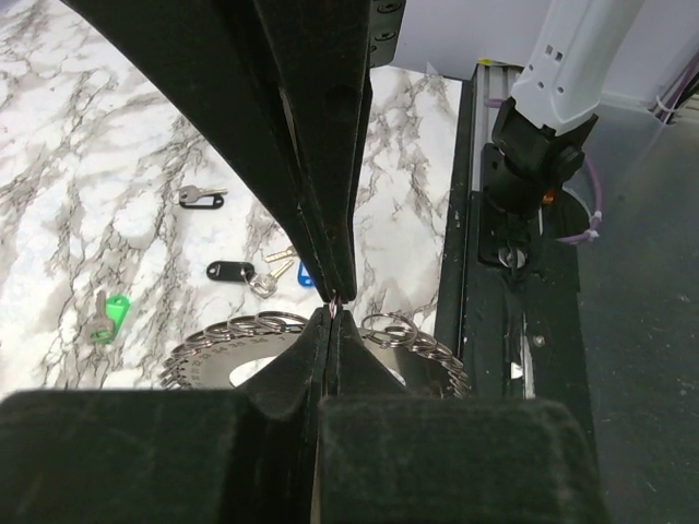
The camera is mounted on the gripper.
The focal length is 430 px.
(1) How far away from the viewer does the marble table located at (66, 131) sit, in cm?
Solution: It's about 51.9 cm away.
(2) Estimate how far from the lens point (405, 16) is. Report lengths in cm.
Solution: About 66.1 cm from the camera.
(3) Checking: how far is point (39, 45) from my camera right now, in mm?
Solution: Point (39, 45) sits about 608 mm away.
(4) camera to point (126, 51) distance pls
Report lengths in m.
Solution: It's 0.075 m away.
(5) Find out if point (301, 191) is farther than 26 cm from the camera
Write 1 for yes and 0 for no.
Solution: 0
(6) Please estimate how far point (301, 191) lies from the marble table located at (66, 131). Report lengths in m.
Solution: About 0.544 m apart.
